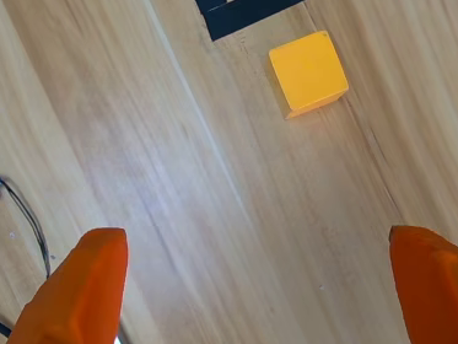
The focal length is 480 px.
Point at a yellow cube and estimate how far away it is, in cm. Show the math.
Location: (307, 65)
Opposite edges: (295, 40), (319, 106)
Size in the image = √((319 − 295)² + (106 − 40)²) = 70 px
Real size ≈ 4.2 cm
Distance = focal length × real size / size in the image = 480 × 4.2 / 70 = 28.8 cm
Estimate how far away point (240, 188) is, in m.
0.334
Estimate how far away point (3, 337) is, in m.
0.338
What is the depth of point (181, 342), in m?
0.341
